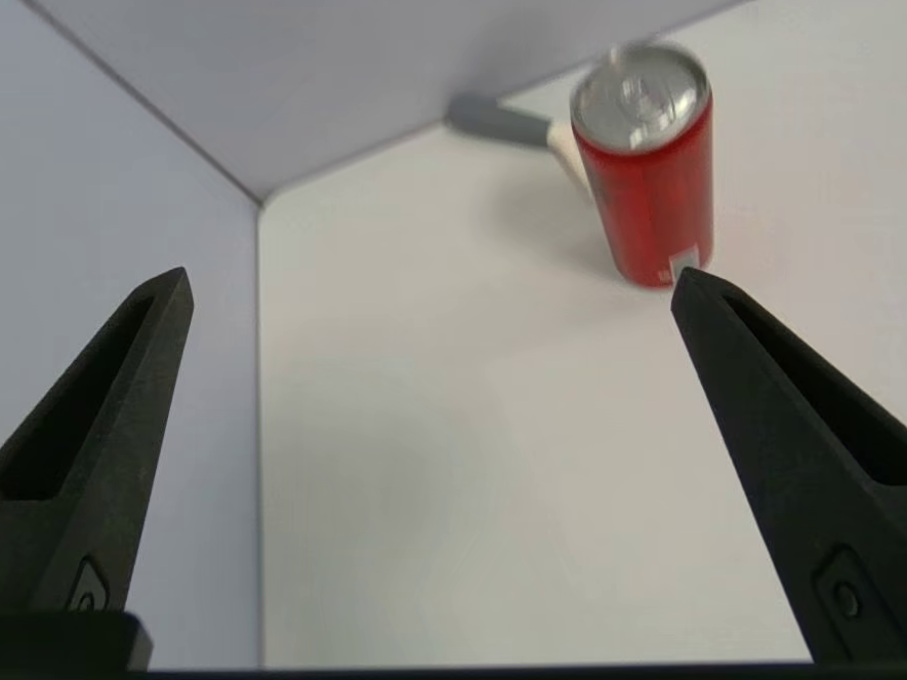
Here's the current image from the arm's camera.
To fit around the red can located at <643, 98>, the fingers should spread 6 cm.
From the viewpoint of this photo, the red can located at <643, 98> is 28 cm away.
